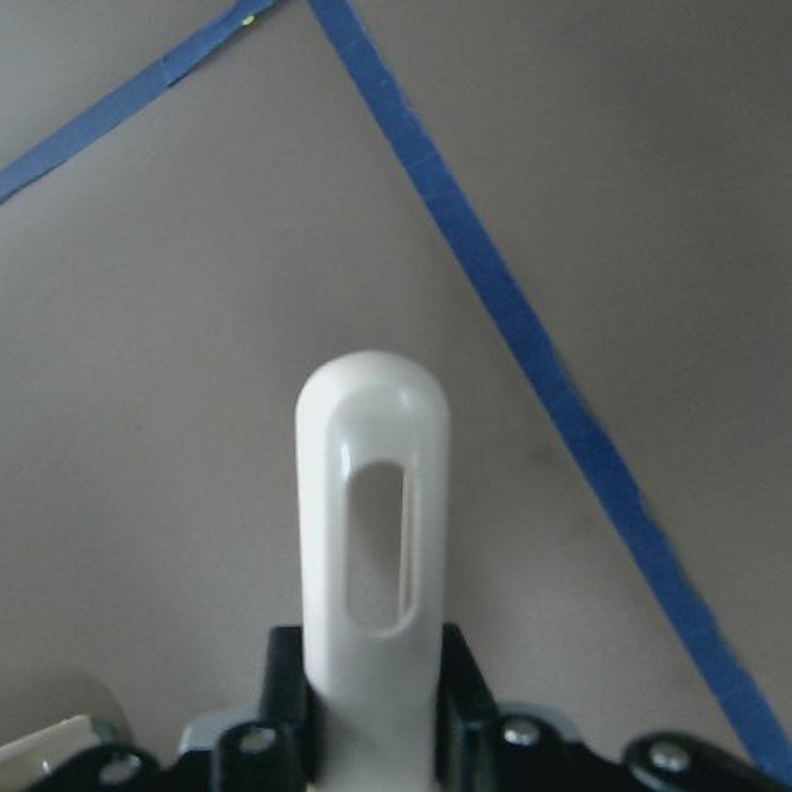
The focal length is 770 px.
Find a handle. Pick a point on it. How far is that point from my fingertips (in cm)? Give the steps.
Where the fingertips would meet: at (365, 674), depth ≈ 16.0 cm
Handle: at (373, 408), depth ≈ 12.9 cm
Forward = object depth - fingertip depth = 12.9 - 16.0 = -3.1 cm
Right of the fingertips ≈ -0.1 cm
Down from the fingertips ≈ -5.6 cm
Straight-line distance = √(forward² + right² + down²) = √((-3.1)² + (-0.1)² + (-5.6)²) = 6.4 cm
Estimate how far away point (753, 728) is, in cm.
18.2
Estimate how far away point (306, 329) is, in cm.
21.2
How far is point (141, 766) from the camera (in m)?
0.106
